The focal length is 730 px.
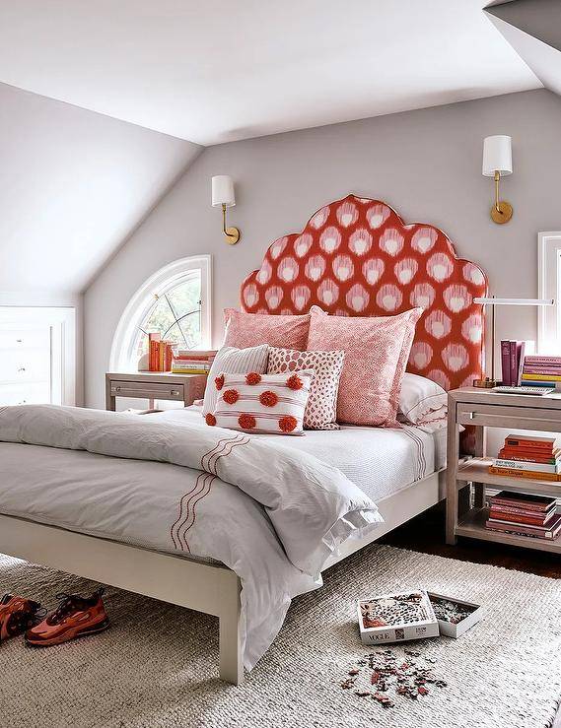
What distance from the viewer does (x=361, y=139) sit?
434cm

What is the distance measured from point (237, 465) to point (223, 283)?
9.48 ft

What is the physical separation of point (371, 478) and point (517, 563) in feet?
2.95

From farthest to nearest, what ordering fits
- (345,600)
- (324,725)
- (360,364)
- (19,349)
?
(19,349) → (360,364) → (345,600) → (324,725)

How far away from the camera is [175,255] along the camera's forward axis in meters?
5.19

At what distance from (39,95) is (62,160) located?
53 cm

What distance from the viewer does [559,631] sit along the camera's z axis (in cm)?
248

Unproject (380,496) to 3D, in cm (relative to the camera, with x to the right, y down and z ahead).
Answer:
(40, 53, 292)

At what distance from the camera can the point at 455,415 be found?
3.46m

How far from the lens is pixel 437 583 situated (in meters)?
2.91

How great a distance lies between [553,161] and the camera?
3.73 metres

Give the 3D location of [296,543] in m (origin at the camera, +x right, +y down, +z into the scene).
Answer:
(0.05, 0.53, 2.16)

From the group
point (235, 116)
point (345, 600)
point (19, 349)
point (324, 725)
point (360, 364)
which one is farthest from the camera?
point (19, 349)

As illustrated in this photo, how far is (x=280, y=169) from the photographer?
4.67m

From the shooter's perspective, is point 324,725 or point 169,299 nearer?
point 324,725

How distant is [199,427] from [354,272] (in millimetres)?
2063

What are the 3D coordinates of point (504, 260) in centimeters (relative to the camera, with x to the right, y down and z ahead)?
(120, -55, 389)

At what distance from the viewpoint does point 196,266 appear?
5.08 m

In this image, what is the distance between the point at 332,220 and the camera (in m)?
4.41

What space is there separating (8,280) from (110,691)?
3.48m

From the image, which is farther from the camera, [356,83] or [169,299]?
[169,299]

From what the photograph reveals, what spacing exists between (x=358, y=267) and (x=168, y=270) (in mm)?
1571
